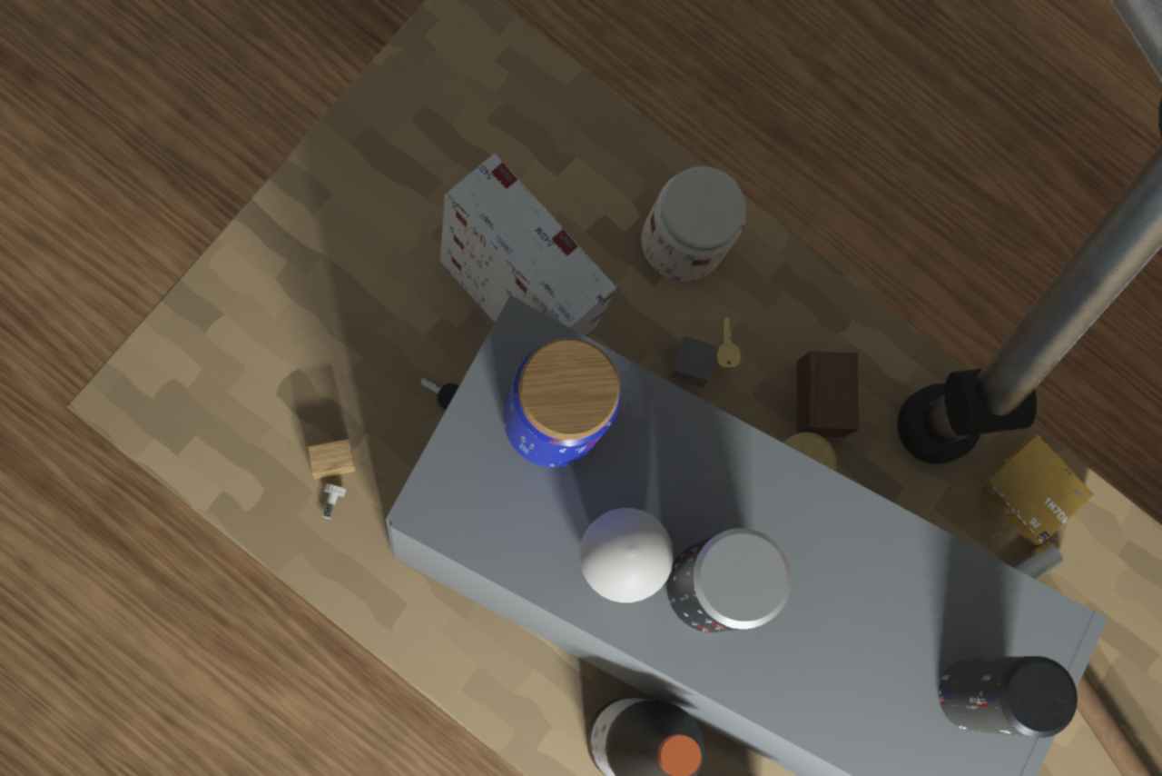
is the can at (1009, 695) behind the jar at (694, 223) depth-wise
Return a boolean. false
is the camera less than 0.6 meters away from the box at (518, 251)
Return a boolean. false
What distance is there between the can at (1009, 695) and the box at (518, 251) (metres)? 0.53 meters
